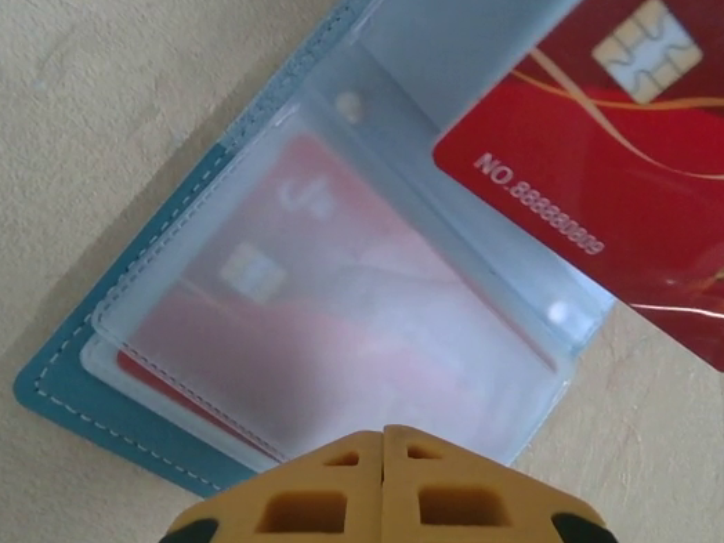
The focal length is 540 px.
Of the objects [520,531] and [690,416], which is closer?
[520,531]

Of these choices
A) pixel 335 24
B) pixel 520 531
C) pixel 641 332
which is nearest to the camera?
pixel 520 531

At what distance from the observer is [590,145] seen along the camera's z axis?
7.1 centimetres

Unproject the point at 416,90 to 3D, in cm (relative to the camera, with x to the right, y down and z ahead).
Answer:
(1.2, -3.8, 11.3)

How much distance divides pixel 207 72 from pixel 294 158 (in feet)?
0.075

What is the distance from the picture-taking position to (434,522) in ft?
0.245

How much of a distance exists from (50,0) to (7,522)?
9.6 cm

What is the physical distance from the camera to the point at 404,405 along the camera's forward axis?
0.401ft

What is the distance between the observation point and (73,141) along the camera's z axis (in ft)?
0.317

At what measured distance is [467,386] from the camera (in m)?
0.124

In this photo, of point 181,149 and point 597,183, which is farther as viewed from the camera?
point 181,149

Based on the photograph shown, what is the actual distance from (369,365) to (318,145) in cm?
4.8

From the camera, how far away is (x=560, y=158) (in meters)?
0.073

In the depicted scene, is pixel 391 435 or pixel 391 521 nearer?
pixel 391 521

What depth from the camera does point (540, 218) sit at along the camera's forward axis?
8.0cm

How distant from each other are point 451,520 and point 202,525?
0.108ft

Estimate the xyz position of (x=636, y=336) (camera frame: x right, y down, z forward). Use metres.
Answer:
(0.079, 0.019, 0.154)

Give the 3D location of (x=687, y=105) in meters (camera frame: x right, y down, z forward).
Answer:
(0.041, -0.021, 0.066)

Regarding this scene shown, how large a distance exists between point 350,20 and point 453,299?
63mm

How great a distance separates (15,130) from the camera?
9.3 centimetres

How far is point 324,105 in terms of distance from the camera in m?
0.109

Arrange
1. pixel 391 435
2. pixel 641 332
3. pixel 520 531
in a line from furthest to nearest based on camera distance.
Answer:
pixel 641 332 > pixel 391 435 > pixel 520 531

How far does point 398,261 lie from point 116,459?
7.0cm
